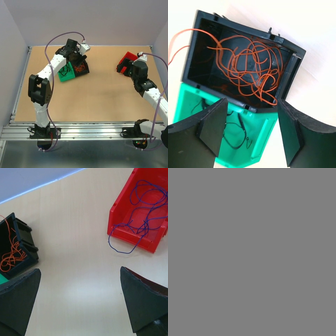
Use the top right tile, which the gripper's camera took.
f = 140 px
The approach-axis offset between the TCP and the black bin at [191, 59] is 100 mm.
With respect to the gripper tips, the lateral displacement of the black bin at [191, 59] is 106 mm to the left.
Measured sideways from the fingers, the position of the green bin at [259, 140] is 11 mm to the right.
